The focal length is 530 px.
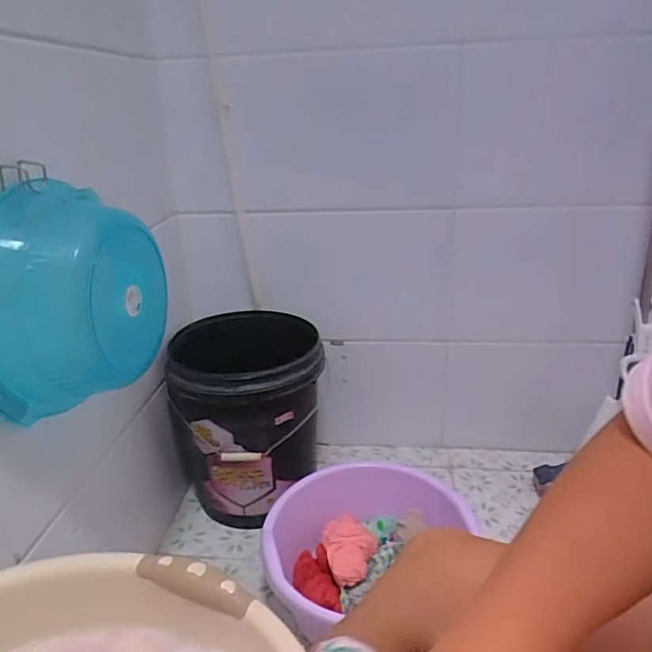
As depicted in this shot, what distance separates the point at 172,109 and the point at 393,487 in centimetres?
89.2

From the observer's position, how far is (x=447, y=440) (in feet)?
4.85

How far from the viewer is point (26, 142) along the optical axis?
3.686ft

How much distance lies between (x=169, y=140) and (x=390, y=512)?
3.029 feet

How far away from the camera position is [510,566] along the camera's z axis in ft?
1.05

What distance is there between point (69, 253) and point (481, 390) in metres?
1.09

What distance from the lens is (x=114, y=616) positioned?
498mm

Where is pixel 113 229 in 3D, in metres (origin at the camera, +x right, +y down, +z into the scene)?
(-0.265, -0.120, 0.664)

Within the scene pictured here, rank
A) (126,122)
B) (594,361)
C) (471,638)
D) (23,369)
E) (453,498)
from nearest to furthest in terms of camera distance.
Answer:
1. (471,638)
2. (23,369)
3. (453,498)
4. (126,122)
5. (594,361)

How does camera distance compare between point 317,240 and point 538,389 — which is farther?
point 538,389

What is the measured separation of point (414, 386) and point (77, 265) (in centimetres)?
93.1

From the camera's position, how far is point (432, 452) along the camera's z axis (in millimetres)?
1335

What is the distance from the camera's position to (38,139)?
1.12m

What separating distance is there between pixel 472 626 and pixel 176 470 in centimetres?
98.1

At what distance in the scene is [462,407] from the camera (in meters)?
1.43

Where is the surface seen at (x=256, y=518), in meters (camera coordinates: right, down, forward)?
(-0.144, 0.401, 1.110)

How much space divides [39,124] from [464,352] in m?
1.06

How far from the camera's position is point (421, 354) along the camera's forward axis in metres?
1.28

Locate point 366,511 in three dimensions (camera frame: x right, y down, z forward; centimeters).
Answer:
(7.8, 35.6, 102.3)

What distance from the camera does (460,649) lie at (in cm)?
28.8

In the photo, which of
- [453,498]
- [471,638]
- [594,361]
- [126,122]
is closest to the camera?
[471,638]

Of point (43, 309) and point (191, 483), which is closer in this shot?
point (43, 309)

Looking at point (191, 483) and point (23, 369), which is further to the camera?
point (191, 483)
